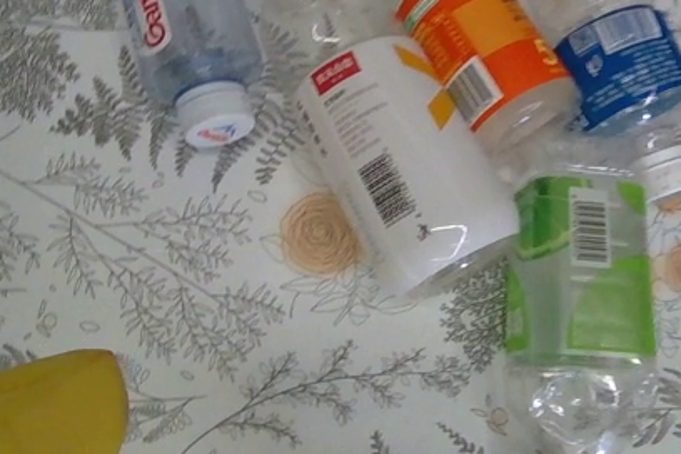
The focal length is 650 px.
<question>If a scanner swept across the photo starting from its left edge, which would it reach first, the smooth white-labelled bottle located at (396,162) or the blue-labelled bottle located at (616,57)?</question>
<answer>the smooth white-labelled bottle</answer>
<question>Swinging the camera right or left: which one points it more away from the orange-labelled bottle located at (479,47)?</question>
<answer>left</answer>
<question>From the camera's view, which side of the blue-labelled bottle located at (616,57), left or right, is farther from the gripper?</question>
<answer>right</answer>
<question>The green label located at (581,287) sits toward which compass direction, east or west, if this photo was taken with the camera level and looking north?</question>
<answer>east</answer>
